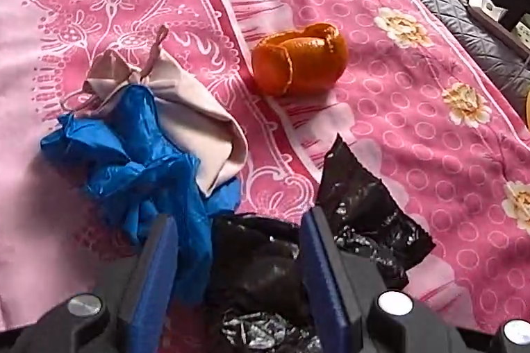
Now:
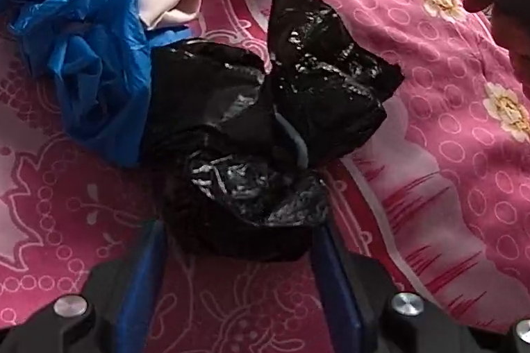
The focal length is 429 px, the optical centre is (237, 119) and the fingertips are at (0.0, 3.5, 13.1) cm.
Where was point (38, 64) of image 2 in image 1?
[116, 223]
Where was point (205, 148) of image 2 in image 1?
[238, 306]
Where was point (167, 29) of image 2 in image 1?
[221, 186]
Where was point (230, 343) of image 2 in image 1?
out of view
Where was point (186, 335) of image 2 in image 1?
out of view
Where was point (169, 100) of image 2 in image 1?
[222, 262]
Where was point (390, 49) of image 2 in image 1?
[416, 168]
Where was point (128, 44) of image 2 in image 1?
[192, 216]
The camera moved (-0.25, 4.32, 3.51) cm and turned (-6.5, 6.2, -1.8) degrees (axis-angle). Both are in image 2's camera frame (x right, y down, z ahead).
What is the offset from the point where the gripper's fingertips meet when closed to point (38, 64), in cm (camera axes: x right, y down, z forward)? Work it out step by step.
Same point in image 1: (116, 223)
Lens distortion: too large to triangulate
Estimated depth ≈ 14.3 cm
Right of the camera ≈ -7.2 cm
Down from the camera ≈ -2.0 cm
Offset = (right, down, depth) - fingertips = (-7.2, -2.0, 14.3) - (0.0, 3.5, 13.1) = (-7.2, -5.5, 1.2) cm
Would the fingertips close on that exact spot? no
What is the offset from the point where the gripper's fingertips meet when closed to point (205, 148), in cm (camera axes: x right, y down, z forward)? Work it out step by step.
Same point in image 1: (238, 306)
Lens distortion: too large to triangulate
Estimated depth ≈ 12.6 cm
Right of the camera = (x - centre x) * depth / focal length = (205 - 237) * 12.6 / 429 = -0.9 cm
Down from the camera = (y - centre y) * depth / focal length = (148 - 119) * 12.6 / 429 = 0.9 cm
Offset = (right, down, depth) - fingertips = (-0.9, 0.9, 12.6) - (0.0, 3.5, 13.1) = (-0.9, -2.6, -0.5) cm
Would the fingertips close on that exact spot? no
